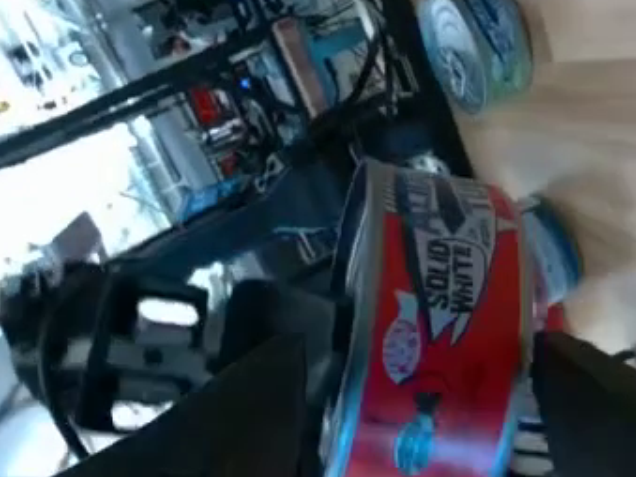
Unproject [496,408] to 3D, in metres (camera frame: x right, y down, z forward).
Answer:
(0.034, 0.032, 0.112)

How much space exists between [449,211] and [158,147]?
11.511 feet

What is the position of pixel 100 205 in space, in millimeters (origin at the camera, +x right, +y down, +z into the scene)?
(-1206, -181, 3517)

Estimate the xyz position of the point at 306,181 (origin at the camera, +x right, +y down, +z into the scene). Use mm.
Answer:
(-8, -48, 519)

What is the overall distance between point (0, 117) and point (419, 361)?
14.611 ft

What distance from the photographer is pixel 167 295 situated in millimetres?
223

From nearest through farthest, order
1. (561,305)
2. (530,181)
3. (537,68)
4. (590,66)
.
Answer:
1. (590,66)
2. (537,68)
3. (530,181)
4. (561,305)

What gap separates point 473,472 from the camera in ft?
0.376

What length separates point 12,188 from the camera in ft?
11.284

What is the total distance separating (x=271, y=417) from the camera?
7.9 centimetres

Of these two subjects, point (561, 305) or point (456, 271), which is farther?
point (561, 305)

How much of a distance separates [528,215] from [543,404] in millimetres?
349

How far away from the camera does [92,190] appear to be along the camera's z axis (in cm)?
349.5

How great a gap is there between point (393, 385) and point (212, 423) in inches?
1.95

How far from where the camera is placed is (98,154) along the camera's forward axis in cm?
345.8

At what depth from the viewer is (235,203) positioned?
1.720 ft

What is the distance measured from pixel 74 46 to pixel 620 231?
13.938ft

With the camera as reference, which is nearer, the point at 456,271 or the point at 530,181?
the point at 456,271

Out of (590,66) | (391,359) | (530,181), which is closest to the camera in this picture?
(391,359)

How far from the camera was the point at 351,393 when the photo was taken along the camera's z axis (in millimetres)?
113

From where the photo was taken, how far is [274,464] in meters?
0.082

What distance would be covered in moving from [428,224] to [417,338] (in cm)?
2.3

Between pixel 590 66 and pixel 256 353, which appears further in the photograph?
pixel 590 66
